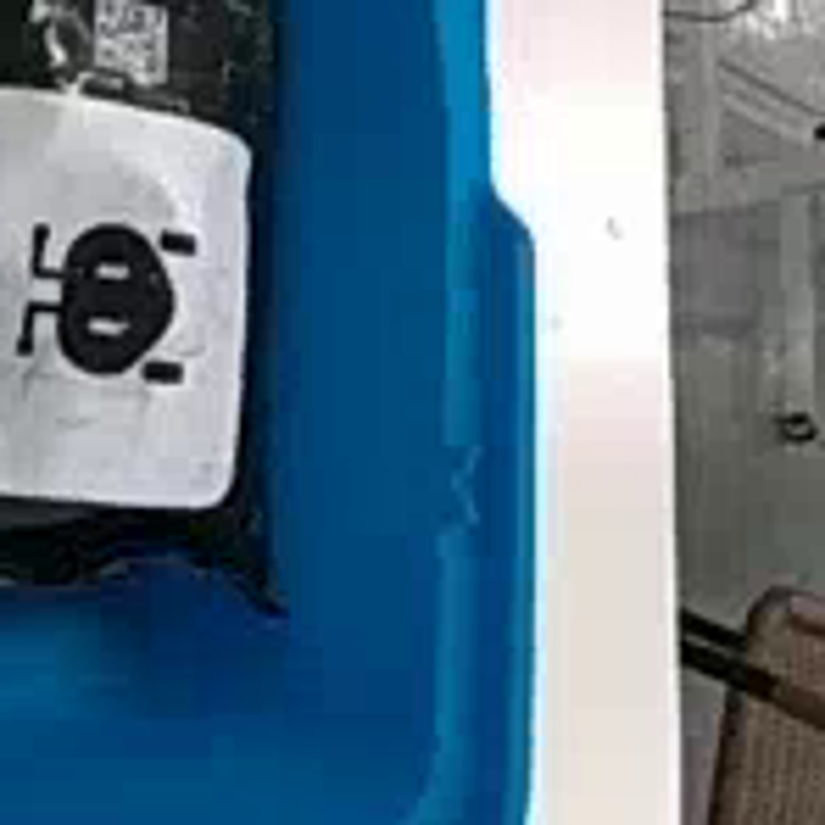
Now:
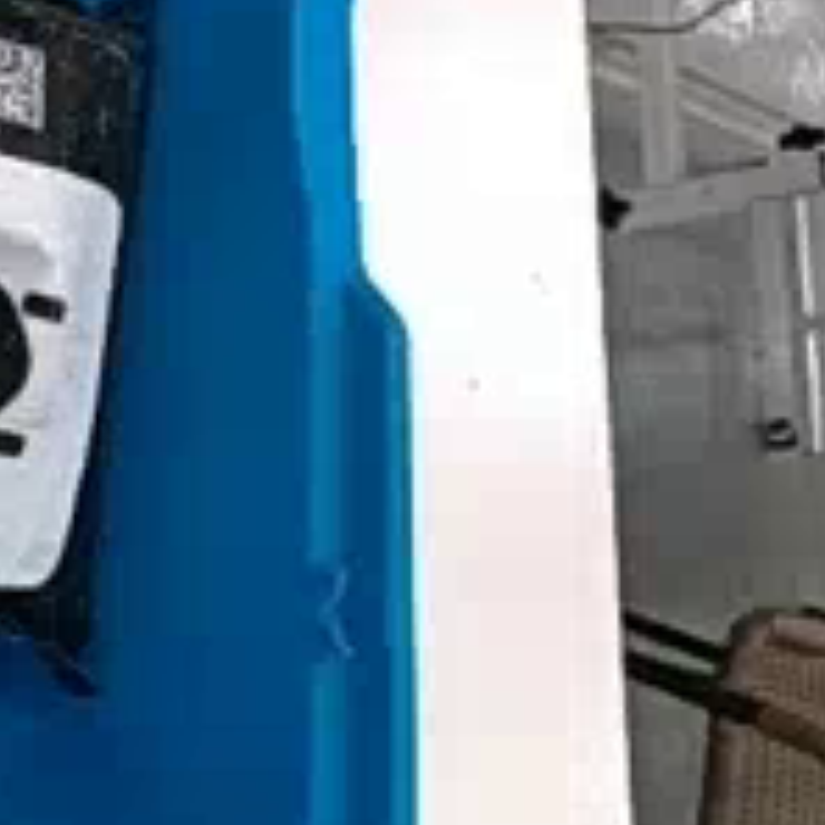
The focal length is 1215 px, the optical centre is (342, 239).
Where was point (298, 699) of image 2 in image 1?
[431, 561]
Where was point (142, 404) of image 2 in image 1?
[284, 304]
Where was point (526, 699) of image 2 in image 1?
[589, 620]
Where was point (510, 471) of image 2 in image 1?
[581, 407]
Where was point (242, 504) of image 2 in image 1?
[381, 391]
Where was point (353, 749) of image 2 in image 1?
[479, 607]
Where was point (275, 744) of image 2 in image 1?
[409, 601]
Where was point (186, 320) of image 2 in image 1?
[329, 229]
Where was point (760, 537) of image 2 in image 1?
[775, 530]
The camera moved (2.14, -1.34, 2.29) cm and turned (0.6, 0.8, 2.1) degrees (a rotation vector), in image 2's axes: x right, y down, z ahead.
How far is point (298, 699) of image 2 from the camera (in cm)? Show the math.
Match in image 1: (431, 561)
Lens distortion: small
With the camera's turn undone = (431, 561) rotated by (-0.6, -0.8, -2.1) degrees = (426, 571)
Parallax in x = 426 - 298 = 128 px
Pixels from centre = 426 - 342 = 84 px
Depth = (focal length * move right - pixels from centre * move ahead) / parallax = (1215 * 2.14 - 84 * 2.29) / 128 = (2600.1 - 192.36) / 128 = 2407.74 / 128 = 18.8 cm
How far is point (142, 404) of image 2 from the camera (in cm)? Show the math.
Match in image 1: (284, 304)
Lens distortion: small
With the camera's turn undone = (284, 304) rotated by (-0.6, -0.8, -2.1) degrees = (270, 319)
Parallax in x = 270 - 142 = 128 px
Pixels from centre = 270 - 342 = -72 px
Depth = (focal length * move right - pixels from centre * move ahead) / parallax = (1215 * 2.14 - (-72) * 2.29) / 128 = (2600.1 - (-164.88)) / 128 = 2764.98 / 128 = 21.6 cm
